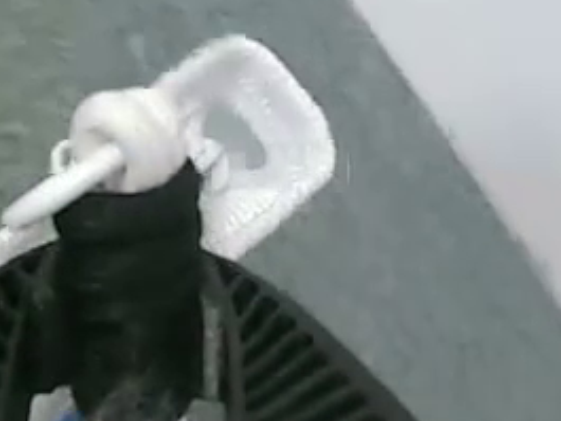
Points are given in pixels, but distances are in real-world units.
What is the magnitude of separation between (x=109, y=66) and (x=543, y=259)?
26.5cm

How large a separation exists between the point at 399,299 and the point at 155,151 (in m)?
0.34

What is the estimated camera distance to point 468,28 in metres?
0.49

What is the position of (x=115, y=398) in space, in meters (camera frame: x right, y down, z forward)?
(-0.022, 0.025, 0.129)

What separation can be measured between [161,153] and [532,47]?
39.1 cm

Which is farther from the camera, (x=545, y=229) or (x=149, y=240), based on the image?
(x=545, y=229)

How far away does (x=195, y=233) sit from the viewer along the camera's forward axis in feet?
0.42

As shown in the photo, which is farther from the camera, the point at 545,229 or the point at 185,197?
the point at 545,229

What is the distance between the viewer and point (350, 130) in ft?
1.53

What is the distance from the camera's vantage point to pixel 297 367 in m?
0.11

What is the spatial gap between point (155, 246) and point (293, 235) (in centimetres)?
30.9

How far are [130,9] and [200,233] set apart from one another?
305 mm

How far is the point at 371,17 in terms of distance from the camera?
0.52 metres

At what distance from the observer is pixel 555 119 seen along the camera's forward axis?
0.49m

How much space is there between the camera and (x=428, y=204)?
1.564 ft

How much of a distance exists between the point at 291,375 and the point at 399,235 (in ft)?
1.17

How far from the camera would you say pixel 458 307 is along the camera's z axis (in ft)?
1.53

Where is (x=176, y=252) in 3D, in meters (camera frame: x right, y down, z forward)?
(-0.014, 0.006, 0.126)

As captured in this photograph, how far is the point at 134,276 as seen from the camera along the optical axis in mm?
124

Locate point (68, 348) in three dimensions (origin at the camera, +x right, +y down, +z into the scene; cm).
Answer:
(-2.8, 1.8, 12.7)
